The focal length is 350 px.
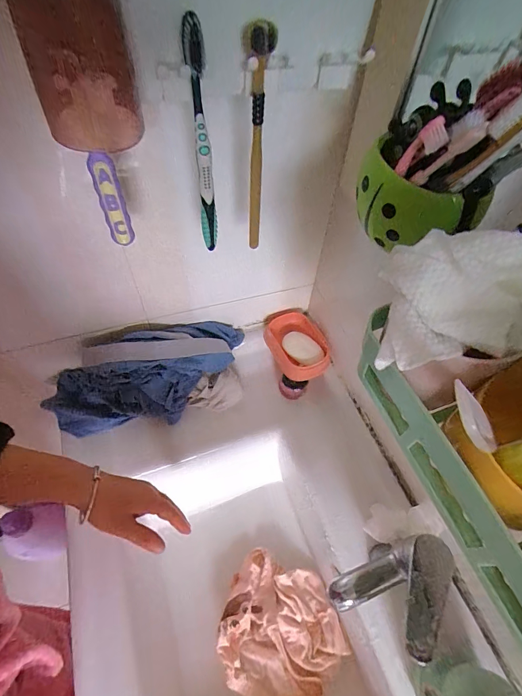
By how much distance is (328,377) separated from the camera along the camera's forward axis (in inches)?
23.66

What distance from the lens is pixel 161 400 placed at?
570 mm

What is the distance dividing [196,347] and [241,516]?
305 millimetres

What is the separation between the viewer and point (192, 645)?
0.497 metres

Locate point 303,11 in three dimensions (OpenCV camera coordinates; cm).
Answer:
(3.1, -24.2, 25.2)

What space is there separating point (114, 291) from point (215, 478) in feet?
1.151

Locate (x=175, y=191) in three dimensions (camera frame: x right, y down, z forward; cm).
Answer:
(-10.3, -18.8, 42.2)

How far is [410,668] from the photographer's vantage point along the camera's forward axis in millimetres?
420

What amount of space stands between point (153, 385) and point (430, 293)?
1.507 ft

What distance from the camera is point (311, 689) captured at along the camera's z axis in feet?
1.577

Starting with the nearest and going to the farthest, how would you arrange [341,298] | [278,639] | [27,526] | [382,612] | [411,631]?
[411,631], [382,612], [278,639], [341,298], [27,526]

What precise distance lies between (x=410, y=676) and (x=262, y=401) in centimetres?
39.6

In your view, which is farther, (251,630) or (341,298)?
(341,298)

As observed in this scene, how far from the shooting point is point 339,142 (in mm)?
411

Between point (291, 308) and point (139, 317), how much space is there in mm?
265

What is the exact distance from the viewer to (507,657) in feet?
1.293

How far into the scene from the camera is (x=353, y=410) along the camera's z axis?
577 mm

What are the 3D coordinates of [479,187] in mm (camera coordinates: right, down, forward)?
(168, -124, 270)

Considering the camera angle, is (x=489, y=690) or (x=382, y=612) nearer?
(x=489, y=690)

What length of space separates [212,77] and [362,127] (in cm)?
21.1

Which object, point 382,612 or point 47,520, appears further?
point 47,520

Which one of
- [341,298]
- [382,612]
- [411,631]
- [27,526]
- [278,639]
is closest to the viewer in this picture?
[411,631]

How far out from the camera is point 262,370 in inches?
25.09
